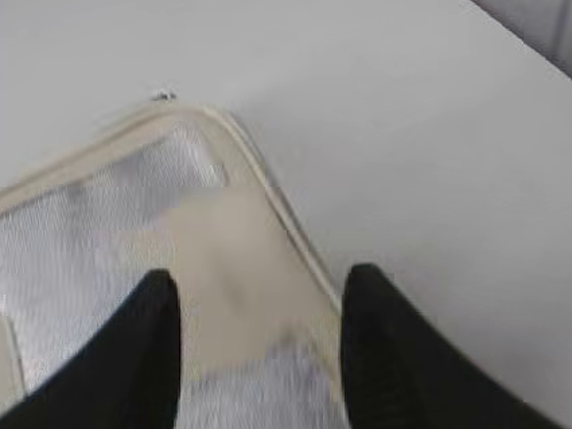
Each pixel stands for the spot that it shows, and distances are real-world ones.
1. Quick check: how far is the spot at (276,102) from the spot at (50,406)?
41.5 cm
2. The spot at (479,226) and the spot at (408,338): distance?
31.3 cm
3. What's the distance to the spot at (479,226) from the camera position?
39.0 cm
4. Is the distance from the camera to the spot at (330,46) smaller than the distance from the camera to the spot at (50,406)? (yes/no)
no
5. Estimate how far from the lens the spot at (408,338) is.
9.2 cm
